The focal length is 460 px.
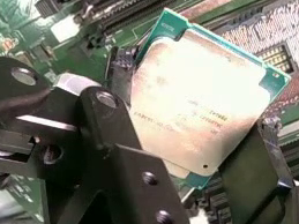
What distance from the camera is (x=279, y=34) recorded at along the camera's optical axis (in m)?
0.185

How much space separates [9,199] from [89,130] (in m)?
0.171

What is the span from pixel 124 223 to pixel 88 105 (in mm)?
42

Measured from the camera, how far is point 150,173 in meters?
0.092

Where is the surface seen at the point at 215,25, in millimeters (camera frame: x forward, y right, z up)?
(182, 26, 34)

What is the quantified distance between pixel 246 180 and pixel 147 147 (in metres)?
0.034

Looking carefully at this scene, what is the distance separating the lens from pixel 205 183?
15.9 centimetres

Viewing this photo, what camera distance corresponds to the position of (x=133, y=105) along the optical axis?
5.70 inches

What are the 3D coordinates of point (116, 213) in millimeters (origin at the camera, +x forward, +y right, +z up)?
(83, -6, -19)

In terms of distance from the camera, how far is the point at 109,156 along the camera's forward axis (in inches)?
3.75

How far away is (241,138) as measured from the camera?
0.489 ft

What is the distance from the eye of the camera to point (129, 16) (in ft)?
0.591

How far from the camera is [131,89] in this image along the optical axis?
140mm

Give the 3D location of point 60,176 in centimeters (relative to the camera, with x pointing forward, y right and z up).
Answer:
(11.5, -2.2, -1.6)

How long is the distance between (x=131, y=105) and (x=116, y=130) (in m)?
0.030

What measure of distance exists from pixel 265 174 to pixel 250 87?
28 mm

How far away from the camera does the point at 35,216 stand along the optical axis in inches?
9.60

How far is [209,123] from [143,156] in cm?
5.3
